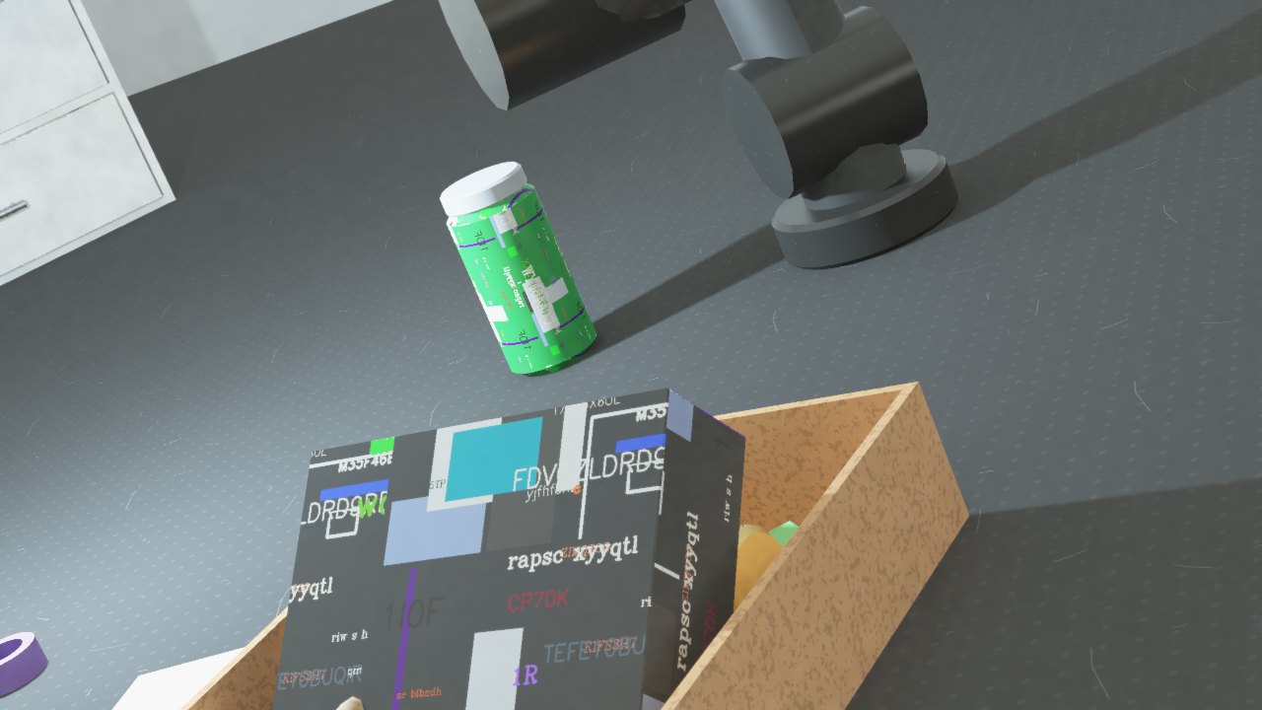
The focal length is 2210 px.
The camera sees the jar located at (x=518, y=269) at a depth of 152.9 cm.
Measured from the camera, the point at (x=1032, y=643) is 94.6 cm away.
The distance between the lens and the point at (x=713, y=434) is 97.9 cm.
Measured from the camera, the point at (x=441, y=543) is 99.9 cm away.
Along the camera's viewing axis, the point at (x=254, y=412) is 176.5 cm out.
